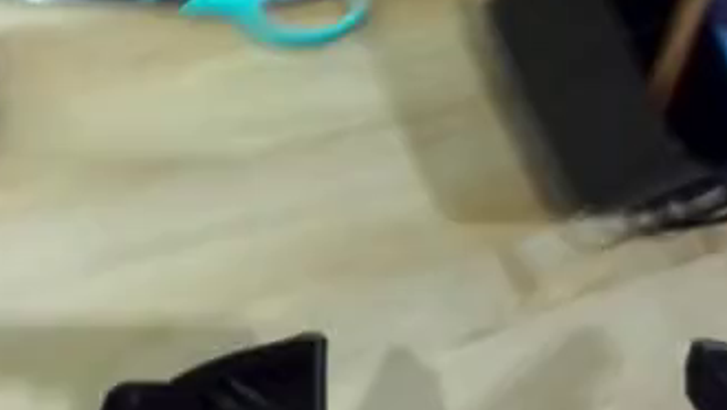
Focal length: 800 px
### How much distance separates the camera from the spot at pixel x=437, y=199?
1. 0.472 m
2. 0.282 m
1.

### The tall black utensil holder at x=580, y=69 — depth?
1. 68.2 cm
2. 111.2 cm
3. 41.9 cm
3.

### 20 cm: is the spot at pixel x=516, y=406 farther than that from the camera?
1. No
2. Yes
2.

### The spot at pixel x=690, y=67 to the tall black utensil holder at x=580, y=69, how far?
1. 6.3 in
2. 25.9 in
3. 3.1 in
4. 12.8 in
3.

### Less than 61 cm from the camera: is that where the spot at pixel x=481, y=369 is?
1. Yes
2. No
1.

